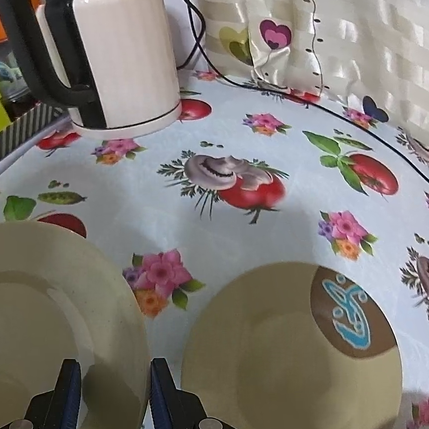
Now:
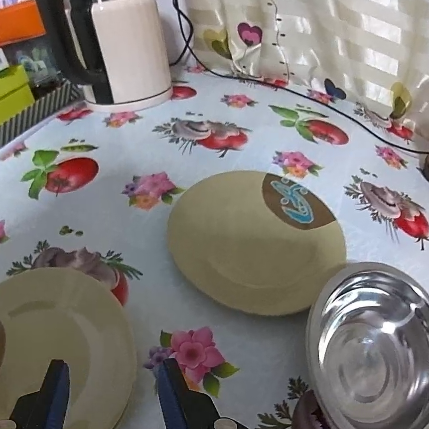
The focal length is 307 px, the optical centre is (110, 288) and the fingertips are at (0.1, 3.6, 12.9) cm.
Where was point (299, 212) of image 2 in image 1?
[355, 331]
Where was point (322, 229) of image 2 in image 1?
[379, 358]
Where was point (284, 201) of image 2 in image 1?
[337, 313]
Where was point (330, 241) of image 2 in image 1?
[388, 373]
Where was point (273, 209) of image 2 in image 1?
[322, 328]
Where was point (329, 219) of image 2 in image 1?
[388, 343]
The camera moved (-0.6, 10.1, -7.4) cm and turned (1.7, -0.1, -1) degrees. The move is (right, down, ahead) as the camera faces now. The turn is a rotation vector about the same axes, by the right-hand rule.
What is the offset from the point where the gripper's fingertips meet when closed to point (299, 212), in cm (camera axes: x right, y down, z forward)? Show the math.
In image 1: (355, 331)
Lens distortion: too large to triangulate
Estimated depth ≈ 22.3 cm
Right of the camera ≈ 16.4 cm
Down from the camera ≈ -6.6 cm
Offset = (right, down, depth) - fingertips = (16.4, -6.6, 22.3) - (0.1, 3.6, 12.9) = (16.3, -10.2, 9.4) cm
Between the fingers? no
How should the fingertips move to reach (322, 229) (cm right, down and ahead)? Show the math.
In image 1: (379, 358)
Lens distortion: too large to triangulate
Estimated depth ≈ 20.6 cm
Right of the camera ≈ 17.5 cm
Down from the camera ≈ -4.9 cm
Offset = (right, down, depth) - fingertips = (17.5, -4.9, 20.6) - (0.1, 3.6, 12.9) = (17.4, -8.5, 7.7) cm
Between the fingers? no
